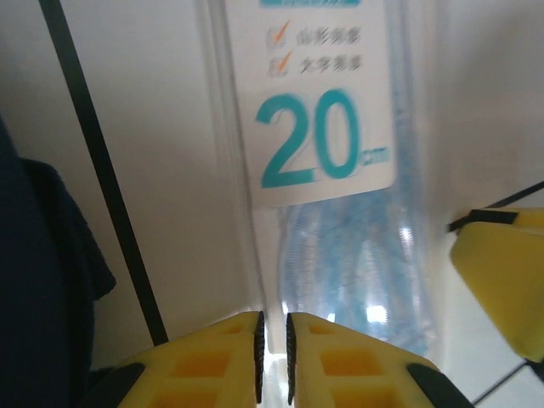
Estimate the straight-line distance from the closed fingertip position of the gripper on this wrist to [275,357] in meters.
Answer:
0.02

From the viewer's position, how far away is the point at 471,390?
16.6 cm

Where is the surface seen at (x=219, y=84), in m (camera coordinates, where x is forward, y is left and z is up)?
(0.089, 0.013, 0.032)

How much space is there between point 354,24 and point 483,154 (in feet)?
0.27

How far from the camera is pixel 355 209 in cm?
11.6

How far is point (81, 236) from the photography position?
7.4cm

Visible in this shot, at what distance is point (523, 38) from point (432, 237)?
0.09 m

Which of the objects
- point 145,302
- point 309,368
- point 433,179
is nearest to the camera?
point 309,368

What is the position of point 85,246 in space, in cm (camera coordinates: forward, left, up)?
(7.5, 4.1, -0.9)

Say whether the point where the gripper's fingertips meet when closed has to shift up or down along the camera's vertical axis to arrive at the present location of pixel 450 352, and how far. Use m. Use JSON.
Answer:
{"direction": "down", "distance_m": 0.033}

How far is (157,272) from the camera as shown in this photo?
9.0 centimetres

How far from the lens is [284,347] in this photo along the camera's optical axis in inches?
4.39

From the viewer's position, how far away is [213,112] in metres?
0.09

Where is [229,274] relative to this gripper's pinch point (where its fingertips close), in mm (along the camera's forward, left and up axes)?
(5, 14, 14)

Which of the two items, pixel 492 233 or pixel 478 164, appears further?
pixel 478 164

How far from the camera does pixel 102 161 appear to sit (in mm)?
80

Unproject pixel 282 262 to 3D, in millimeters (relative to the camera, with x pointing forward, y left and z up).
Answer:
(106, -4, -18)

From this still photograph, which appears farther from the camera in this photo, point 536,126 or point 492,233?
point 536,126

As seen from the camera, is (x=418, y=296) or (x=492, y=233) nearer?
(x=492, y=233)

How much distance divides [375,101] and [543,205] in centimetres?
12.2

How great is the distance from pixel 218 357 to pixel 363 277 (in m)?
0.07

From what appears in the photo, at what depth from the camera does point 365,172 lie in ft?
0.38

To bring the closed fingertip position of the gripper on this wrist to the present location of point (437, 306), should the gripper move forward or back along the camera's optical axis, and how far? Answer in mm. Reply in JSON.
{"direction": "forward", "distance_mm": 50}

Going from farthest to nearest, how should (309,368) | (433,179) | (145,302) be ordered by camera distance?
1. (433,179)
2. (145,302)
3. (309,368)

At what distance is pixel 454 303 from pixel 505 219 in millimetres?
45

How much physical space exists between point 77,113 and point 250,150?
43 millimetres

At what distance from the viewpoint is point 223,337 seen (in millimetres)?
74
